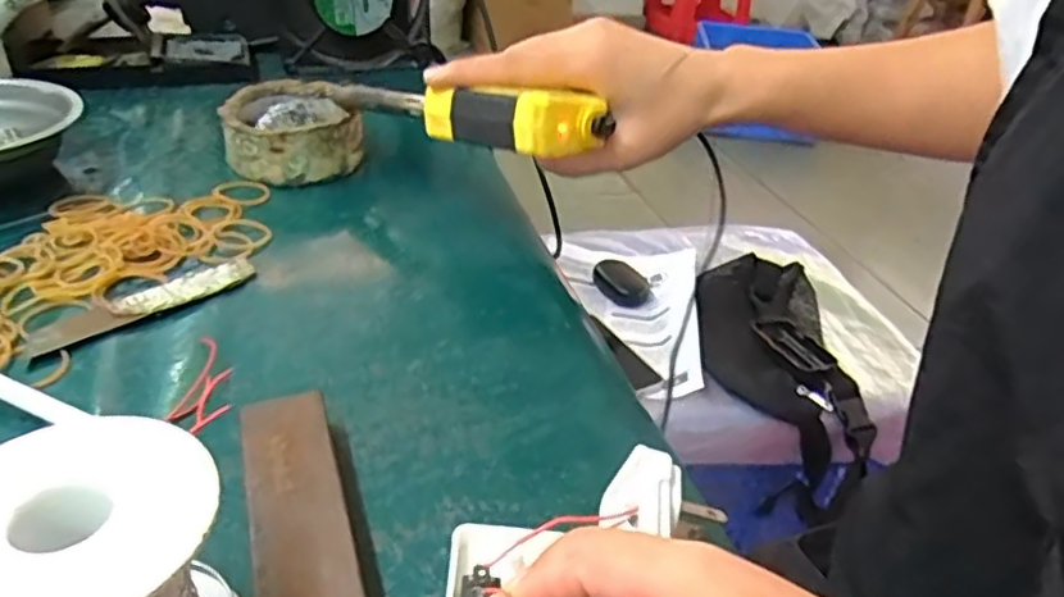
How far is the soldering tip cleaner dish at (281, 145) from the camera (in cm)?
48.1
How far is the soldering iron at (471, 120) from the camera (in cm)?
41.3
